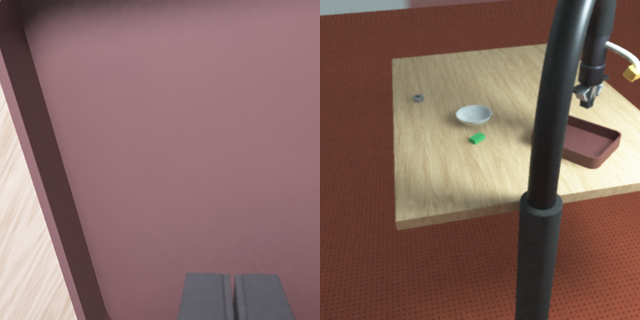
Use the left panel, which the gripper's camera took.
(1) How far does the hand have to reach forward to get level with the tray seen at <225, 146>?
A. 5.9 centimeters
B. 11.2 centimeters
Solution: B.
